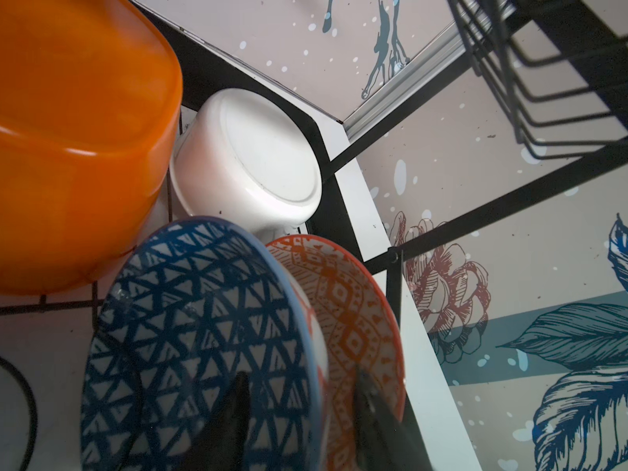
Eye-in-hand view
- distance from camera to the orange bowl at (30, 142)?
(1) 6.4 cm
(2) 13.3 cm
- 1
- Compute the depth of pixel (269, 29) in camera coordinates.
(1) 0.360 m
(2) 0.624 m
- 1
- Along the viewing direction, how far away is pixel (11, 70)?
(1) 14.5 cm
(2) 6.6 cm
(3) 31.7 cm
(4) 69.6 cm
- 2
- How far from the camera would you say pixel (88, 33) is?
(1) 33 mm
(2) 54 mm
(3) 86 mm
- 3
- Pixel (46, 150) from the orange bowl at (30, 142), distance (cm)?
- 0.3 cm
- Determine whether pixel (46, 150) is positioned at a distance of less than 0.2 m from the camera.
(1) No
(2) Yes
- 2
